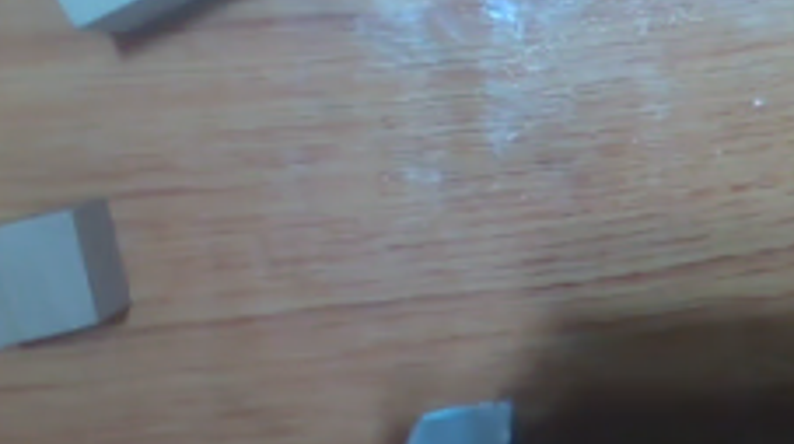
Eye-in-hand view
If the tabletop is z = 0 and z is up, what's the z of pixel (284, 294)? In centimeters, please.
Its height is 0.0 cm.
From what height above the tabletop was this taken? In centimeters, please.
The camera is at 42.6 cm.
